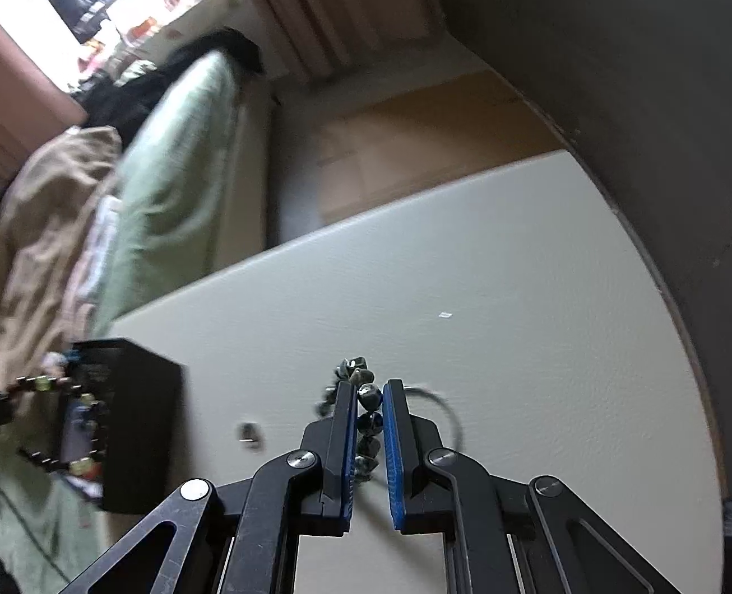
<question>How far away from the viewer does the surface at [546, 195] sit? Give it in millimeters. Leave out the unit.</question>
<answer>182</answer>
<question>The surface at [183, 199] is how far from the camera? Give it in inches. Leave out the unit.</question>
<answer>20.1</answer>
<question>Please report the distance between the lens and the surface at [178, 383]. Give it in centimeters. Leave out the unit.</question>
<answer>22.1</answer>
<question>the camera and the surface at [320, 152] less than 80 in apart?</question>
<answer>Yes</answer>
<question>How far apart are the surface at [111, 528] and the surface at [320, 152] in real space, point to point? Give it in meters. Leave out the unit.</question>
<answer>1.078</answer>
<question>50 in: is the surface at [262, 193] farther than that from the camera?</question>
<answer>No</answer>
